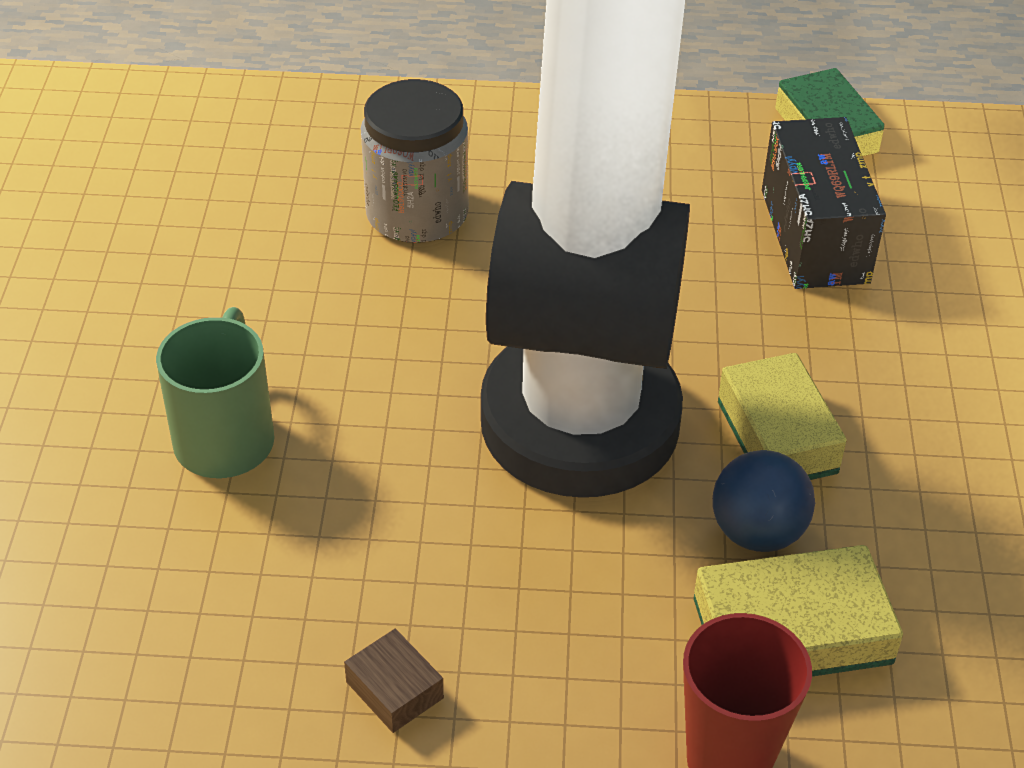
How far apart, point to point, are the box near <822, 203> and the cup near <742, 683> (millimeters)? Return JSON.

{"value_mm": 418}

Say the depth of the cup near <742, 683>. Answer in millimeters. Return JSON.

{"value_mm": 1016}

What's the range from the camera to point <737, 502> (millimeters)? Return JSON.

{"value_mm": 1100}

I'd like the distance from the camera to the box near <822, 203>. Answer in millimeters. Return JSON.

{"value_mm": 1277}

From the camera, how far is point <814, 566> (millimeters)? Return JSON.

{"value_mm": 1091}

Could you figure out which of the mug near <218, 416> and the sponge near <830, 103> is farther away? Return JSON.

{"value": "sponge"}

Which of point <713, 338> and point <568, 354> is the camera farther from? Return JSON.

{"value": "point <713, 338>"}

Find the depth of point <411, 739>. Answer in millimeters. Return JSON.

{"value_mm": 1036}

